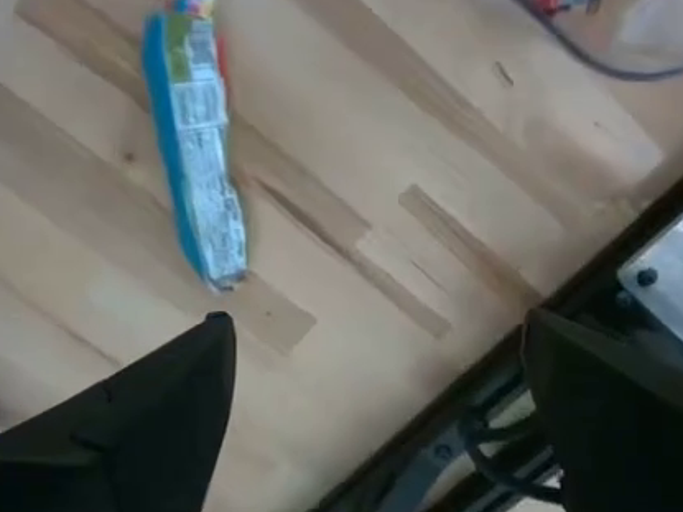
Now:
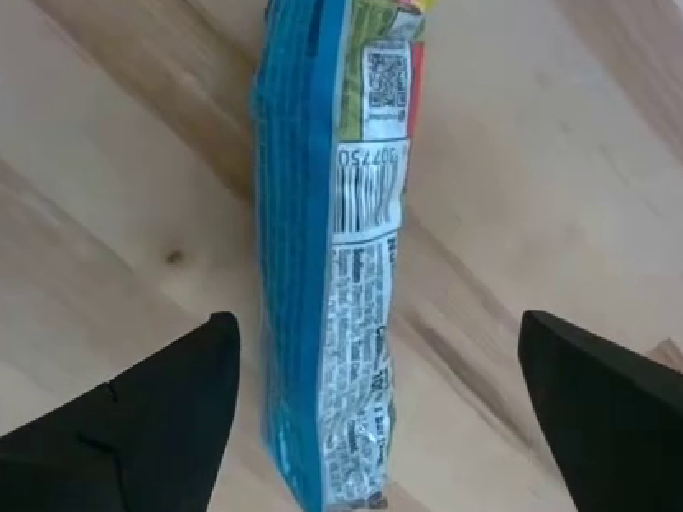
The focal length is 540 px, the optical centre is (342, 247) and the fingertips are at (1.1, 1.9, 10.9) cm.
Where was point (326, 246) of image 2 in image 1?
[177, 130]
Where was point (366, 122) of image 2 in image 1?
[192, 72]
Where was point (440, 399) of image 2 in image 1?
[285, 229]
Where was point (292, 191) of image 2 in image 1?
[163, 107]
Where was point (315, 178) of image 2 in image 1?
[170, 99]
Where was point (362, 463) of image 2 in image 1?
[229, 254]
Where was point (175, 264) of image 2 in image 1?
[131, 161]
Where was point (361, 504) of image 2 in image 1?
[232, 277]
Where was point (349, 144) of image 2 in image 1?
[184, 82]
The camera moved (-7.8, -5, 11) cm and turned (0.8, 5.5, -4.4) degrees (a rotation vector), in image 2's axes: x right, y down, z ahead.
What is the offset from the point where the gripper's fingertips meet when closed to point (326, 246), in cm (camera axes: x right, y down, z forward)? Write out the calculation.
Same point in image 1: (177, 130)
Lens distortion: small
Corrected for the turn = (177, 130) rotated by (-0.8, -5.5, 4.4) degrees = (129, 119)
Shift in x = 129 − 326 = -197 px
Pixels from centre = 129 − 342 = -213 px
Depth = (focal length × move right − pixels from centre × move ahead) ÷ shift = (540 × (-7.8) − (-213) × 11) ÷ (-197) = (-4212 − (-2343)) ÷ (-197) = -1869 ÷ (-197) = 9.5 cm
Right of the camera = (x − centre x) × depth ÷ focal length = (326 − 342) × 9.5 ÷ 540 = -0.3 cm
Down from the camera = (y − centre y) × depth ÷ focal length = (246 − 247) × 9.5 ÷ 540 = 0.0 cm
From the fingertips = (right, down, depth) − fingertips = (-0.3, 0.0, 9.5) − (1.1, 1.9, 10.9) = (-1.4, -1.9, -1.4) cm
Would the fingertips close on that exact spot? no
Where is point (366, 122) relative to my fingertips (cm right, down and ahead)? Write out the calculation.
Same point in image 1: (192, 72)
Lens distortion: small
Corrected for the turn = (192, 72) rotated by (-0.8, -5.5, 4.4) degrees = (150, 62)
Shift in x = 150 − 366 = -216 px
Pixels from centre = 150 − 342 = -192 px
Depth = (focal length × move right − pixels from centre × move ahead) ÷ shift = (540 × (-7.8) − (-192) × 11) ÷ (-216) = (-4212 − (-2112)) ÷ (-216) = -2100 ÷ (-216) = 9.7 cm
Right of the camera = (x − centre x) × depth ÷ focal length = (366 − 342) × 9.7 ÷ 540 = 0.4 cm
Down from the camera = (y − centre y) × depth ÷ focal length = (122 − 247) × 9.7 ÷ 540 = -2.2 cm
From the fingertips = (right, down, depth) − fingertips = (0.4, -2.2, 9.7) − (1.1, 1.9, 10.9) = (-0.7, -4.1, -1.2) cm
Would the fingertips close on that exact spot? no
